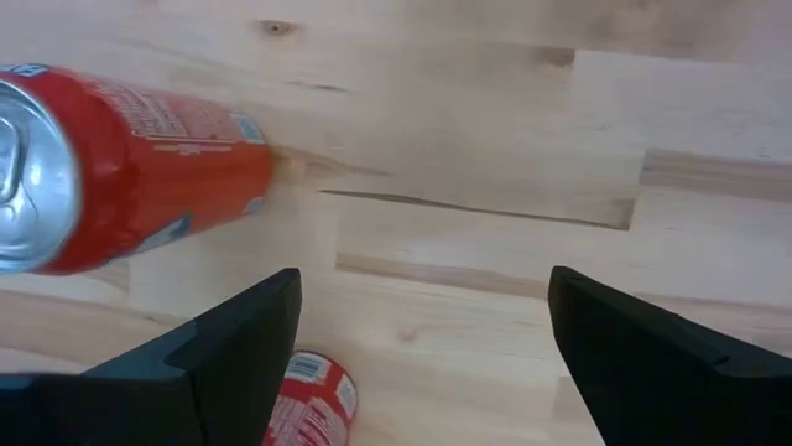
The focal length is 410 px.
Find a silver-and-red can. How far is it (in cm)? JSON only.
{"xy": [136, 162], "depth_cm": 12.2}
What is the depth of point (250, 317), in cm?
7.6
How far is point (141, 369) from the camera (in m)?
0.057
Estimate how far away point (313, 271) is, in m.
0.235
